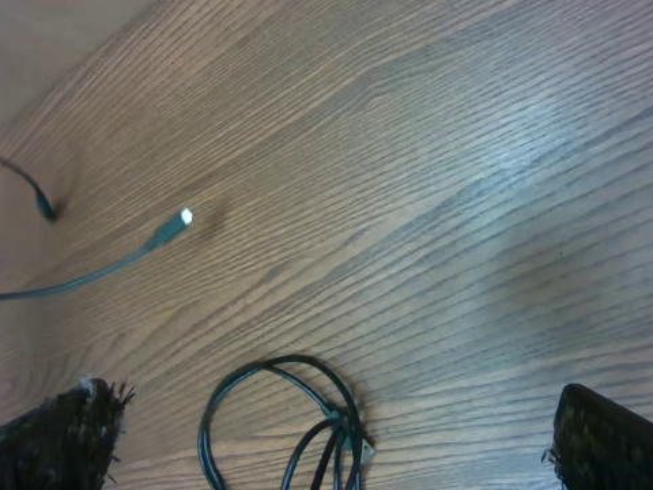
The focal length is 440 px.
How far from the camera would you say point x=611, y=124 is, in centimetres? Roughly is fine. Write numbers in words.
twenty-five centimetres
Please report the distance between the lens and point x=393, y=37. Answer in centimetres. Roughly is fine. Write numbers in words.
thirty centimetres
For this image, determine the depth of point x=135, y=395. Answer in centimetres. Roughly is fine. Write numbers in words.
forty-two centimetres
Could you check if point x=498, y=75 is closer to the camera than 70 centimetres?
yep
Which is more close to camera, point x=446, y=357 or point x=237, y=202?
point x=446, y=357
